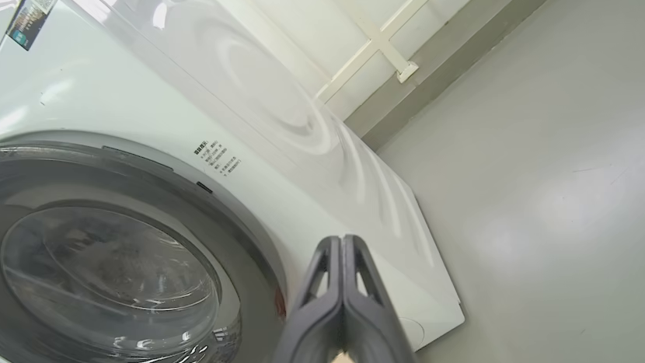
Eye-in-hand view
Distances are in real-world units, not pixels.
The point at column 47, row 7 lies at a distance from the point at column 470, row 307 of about 687 millimetres.
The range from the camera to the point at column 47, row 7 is 359 millimetres.
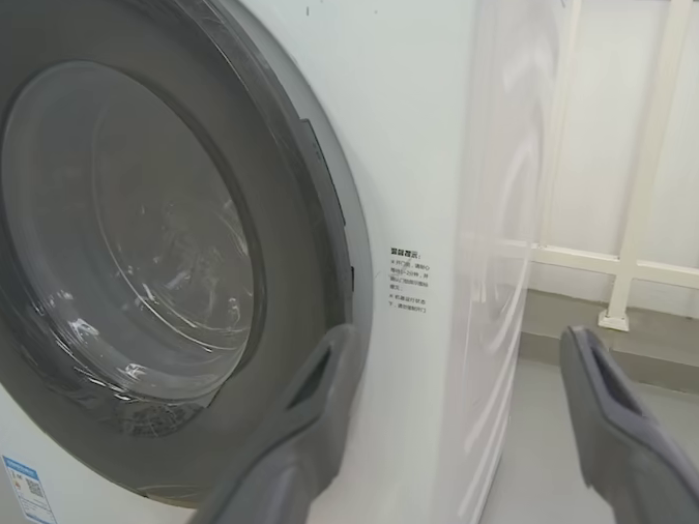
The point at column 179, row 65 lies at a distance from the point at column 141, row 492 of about 408 millimetres.
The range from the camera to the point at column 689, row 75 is 927 millimetres.
